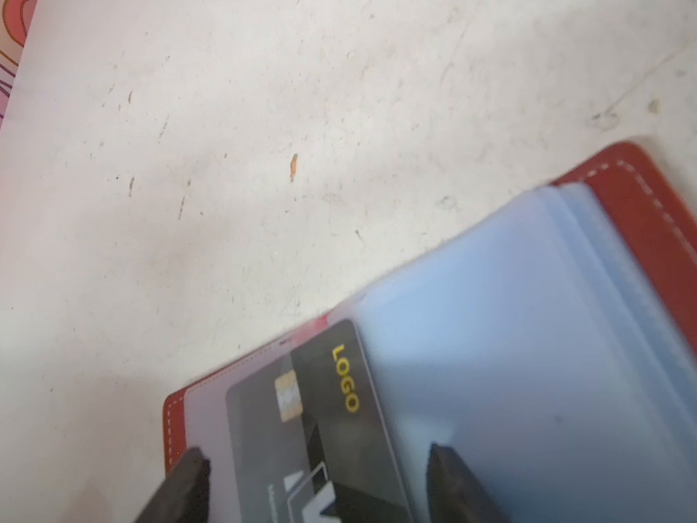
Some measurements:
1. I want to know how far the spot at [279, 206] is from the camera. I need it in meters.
0.159 m
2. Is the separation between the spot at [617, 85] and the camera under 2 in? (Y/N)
N
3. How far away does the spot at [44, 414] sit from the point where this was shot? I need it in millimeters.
238 mm
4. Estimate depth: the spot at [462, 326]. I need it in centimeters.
10.6 cm
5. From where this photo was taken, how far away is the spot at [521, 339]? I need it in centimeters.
9.8 cm
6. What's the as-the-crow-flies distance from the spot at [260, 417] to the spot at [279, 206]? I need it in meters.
0.064 m
